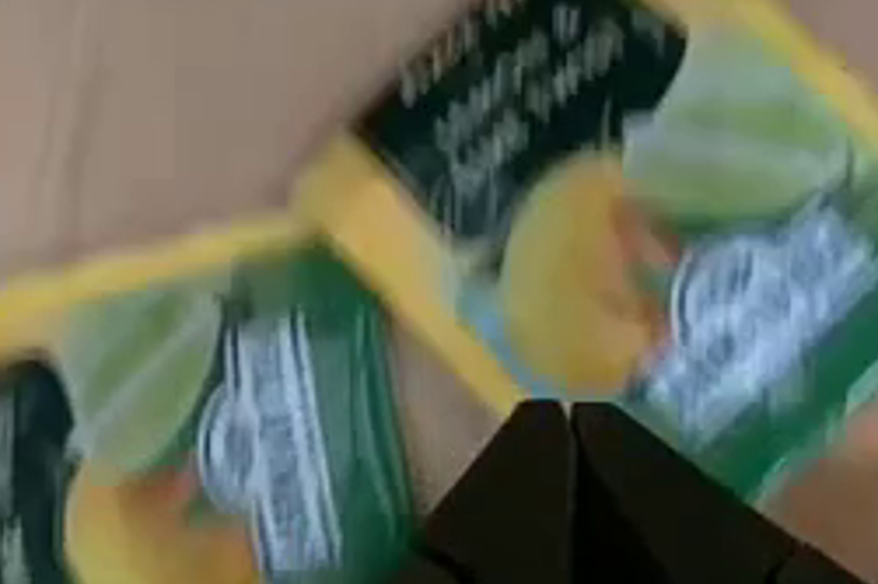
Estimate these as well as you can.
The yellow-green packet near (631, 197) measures 7.5 centimetres across.
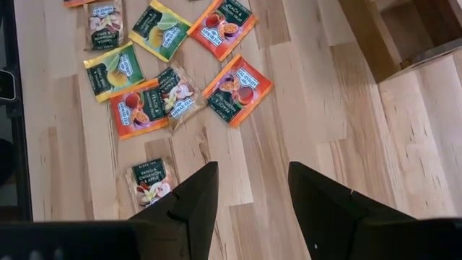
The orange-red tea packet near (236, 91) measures 7.6 centimetres across.
